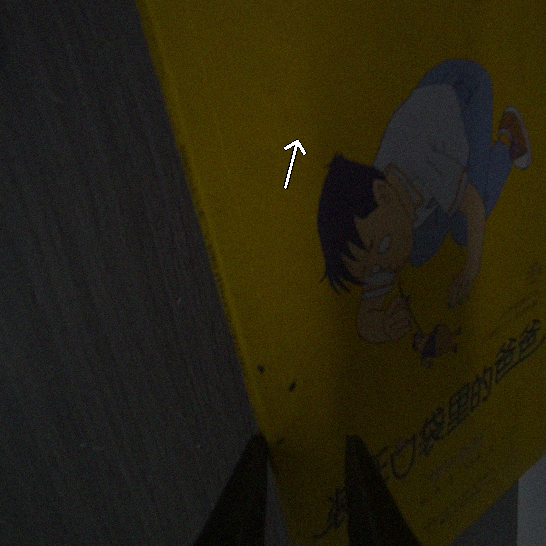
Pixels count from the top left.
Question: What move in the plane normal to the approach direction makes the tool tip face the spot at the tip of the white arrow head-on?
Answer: 0.3 cm to the left and 8.1 cm up should do it.

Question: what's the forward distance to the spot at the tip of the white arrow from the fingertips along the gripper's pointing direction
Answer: 2.5 cm along the approach axis.

